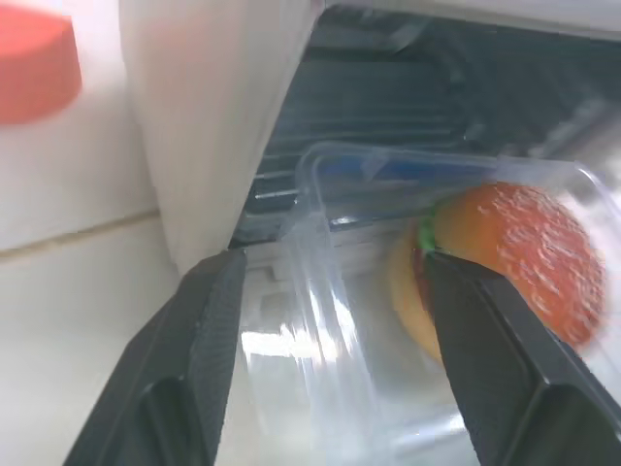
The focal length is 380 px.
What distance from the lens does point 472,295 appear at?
7.4 centimetres

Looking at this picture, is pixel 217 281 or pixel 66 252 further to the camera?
pixel 66 252

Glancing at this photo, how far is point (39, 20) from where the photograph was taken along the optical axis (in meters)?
0.204

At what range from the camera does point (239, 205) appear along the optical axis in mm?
107

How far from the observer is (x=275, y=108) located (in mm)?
79

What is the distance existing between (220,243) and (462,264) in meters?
0.075

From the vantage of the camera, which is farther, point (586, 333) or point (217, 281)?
point (586, 333)

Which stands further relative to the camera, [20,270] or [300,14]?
[20,270]

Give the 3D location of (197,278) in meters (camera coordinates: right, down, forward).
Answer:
(-0.023, 0.009, 0.079)

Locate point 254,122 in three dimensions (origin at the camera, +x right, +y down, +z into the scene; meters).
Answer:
(-0.012, -0.025, 0.085)

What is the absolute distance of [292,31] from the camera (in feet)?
0.225

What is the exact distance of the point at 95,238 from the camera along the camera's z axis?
0.198 meters

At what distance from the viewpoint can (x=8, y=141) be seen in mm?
214

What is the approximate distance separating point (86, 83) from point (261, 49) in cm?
22.5

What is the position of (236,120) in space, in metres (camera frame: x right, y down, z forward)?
(-0.018, -0.027, 0.091)

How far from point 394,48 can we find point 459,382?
276 millimetres

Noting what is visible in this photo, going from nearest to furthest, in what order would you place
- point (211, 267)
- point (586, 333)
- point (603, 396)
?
point (603, 396) → point (211, 267) → point (586, 333)

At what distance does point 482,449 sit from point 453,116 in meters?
0.249

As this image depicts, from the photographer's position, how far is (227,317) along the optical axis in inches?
3.22

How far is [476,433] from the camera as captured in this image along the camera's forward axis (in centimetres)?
7.1

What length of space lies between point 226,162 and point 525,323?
77mm

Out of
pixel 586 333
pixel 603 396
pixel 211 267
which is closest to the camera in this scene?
pixel 603 396

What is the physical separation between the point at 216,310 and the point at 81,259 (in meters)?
0.151
